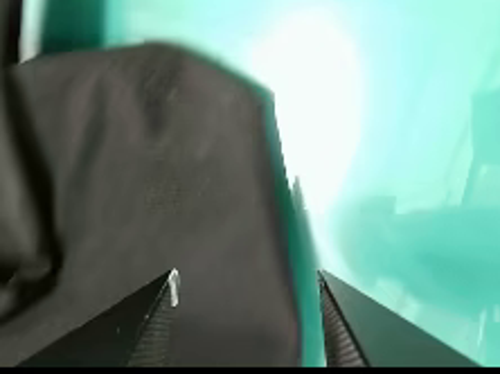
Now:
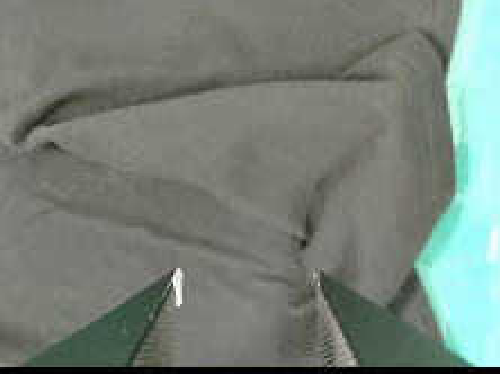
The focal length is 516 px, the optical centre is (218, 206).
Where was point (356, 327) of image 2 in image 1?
on the gripper
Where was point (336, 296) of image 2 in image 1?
on the gripper
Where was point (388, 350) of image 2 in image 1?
on the gripper
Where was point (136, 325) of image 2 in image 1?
on the gripper
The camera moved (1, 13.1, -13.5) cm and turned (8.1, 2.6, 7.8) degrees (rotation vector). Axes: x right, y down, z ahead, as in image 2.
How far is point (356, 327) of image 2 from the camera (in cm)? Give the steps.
In image 1: it moves with the camera, so can't triangulate
Depth by eye ~ 12.1 cm
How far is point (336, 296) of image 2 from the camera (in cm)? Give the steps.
In image 1: it moves with the camera, so can't triangulate
Depth by eye ~ 14.0 cm
